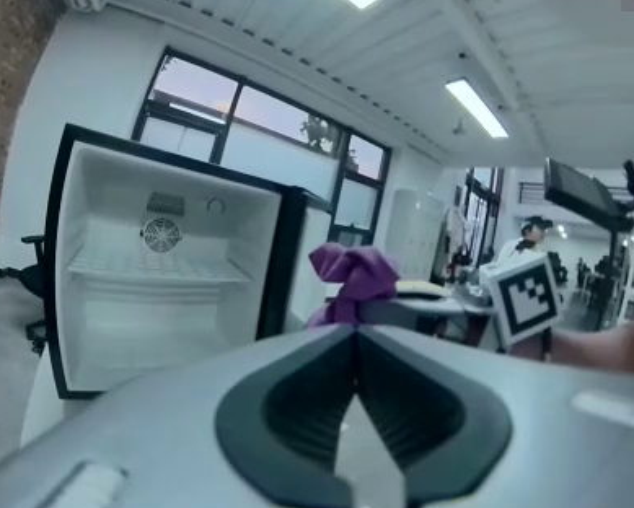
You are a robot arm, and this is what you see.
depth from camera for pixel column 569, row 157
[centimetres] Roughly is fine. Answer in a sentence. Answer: The camera sees pixel column 569, row 157 at a depth of 218 centimetres.
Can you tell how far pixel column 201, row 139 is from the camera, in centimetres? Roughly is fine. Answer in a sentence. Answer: Pixel column 201, row 139 lies at roughly 226 centimetres from the camera.
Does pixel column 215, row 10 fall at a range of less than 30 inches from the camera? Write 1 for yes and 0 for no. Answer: 0
